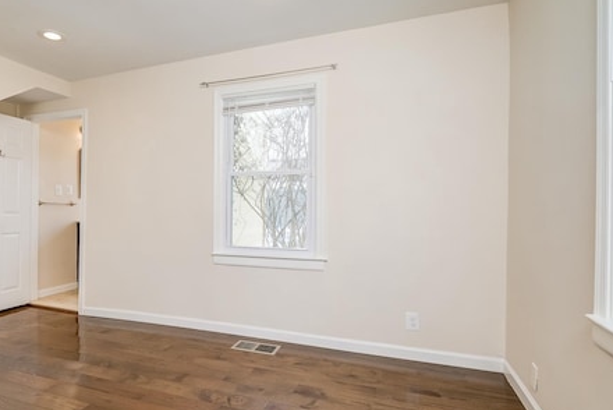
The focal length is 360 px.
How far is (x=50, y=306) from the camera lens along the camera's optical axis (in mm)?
3774

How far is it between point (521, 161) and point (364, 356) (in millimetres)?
1714

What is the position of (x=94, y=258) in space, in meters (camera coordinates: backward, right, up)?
(-3.54, -2.27, -0.57)

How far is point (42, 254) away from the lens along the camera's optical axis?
407cm

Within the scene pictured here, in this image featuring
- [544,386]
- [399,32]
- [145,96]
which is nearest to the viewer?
[544,386]

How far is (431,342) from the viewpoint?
2807mm

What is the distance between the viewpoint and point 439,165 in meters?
2.80

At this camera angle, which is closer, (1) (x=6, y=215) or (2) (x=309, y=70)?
(2) (x=309, y=70)

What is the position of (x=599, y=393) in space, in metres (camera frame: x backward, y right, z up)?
(-1.46, 1.04, -0.68)

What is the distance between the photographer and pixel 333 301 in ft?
9.73

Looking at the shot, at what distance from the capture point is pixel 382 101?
2911 mm

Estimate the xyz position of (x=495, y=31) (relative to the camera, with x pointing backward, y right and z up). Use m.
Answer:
(-2.73, 1.26, 1.18)

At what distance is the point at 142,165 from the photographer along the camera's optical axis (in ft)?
11.2

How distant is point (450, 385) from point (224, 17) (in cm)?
296

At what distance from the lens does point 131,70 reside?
137 inches

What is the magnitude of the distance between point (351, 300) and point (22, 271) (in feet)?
12.3

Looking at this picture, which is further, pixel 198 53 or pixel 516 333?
pixel 198 53

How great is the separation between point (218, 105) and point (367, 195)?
157 cm

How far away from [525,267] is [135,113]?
345 centimetres

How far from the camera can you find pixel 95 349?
2673mm

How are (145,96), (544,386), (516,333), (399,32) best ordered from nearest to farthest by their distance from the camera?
(544,386), (516,333), (399,32), (145,96)

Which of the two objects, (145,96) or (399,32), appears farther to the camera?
(145,96)

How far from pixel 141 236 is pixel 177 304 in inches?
30.5
